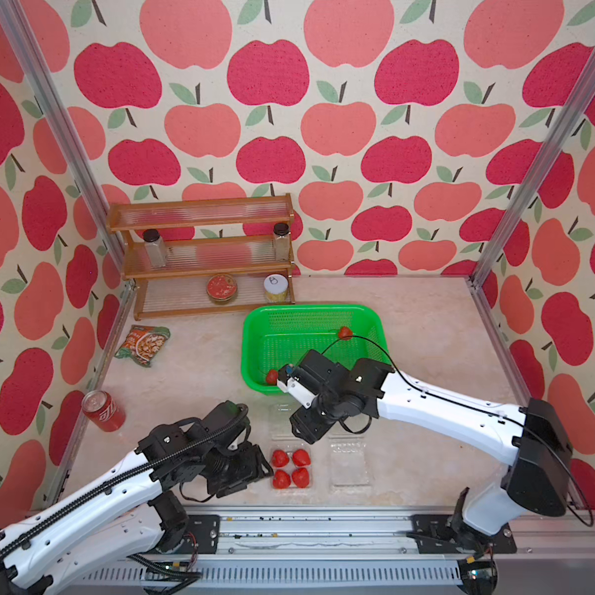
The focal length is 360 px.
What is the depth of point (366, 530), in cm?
77.6
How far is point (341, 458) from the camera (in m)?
0.857
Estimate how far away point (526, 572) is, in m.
0.723
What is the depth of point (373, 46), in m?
0.793
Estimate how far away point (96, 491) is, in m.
0.473
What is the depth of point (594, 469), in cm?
80.4
